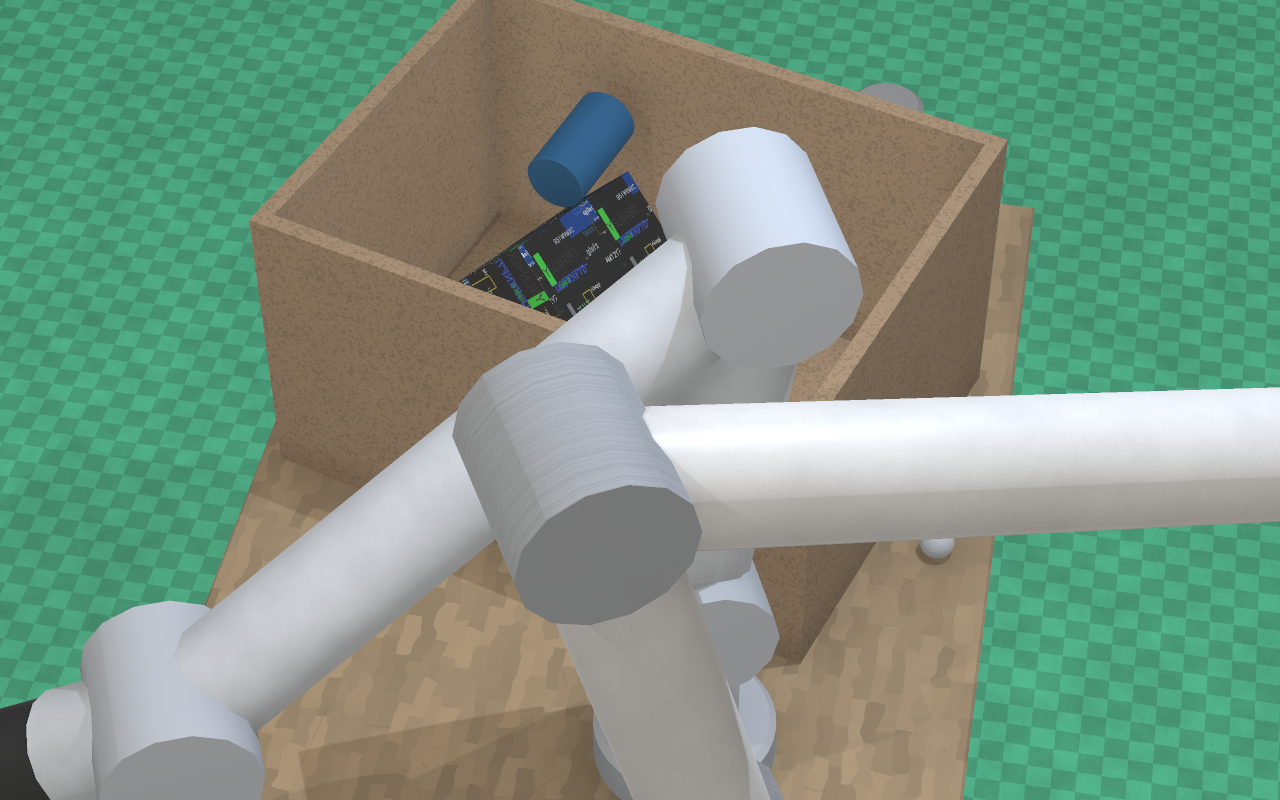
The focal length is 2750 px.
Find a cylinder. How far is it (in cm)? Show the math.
Pixel: (581, 149)
Edge pixels: (543, 197), (619, 102)
Span in pixels = sqrt((619 - 543)**2 + (197 - 102)**2) = 122 px
Physical span ~ 8.7 cm
Depth = focal length * physical span / span in pixels = 2750 * 8.7 / 122 = 196.1 cm
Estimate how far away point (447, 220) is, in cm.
200.6
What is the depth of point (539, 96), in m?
1.986
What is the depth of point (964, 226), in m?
1.790
